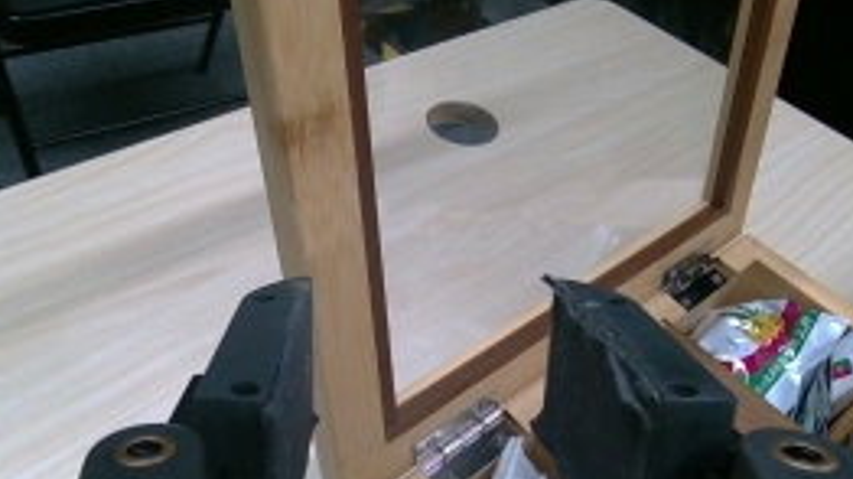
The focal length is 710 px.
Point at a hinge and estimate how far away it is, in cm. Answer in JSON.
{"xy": [463, 444], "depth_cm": 23.3}
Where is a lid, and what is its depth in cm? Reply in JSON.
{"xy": [509, 122], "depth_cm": 20.0}
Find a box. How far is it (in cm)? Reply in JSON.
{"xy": [568, 92], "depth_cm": 21.4}
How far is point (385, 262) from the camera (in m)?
0.190
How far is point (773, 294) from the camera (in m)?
0.308
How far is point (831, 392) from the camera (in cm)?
27.6
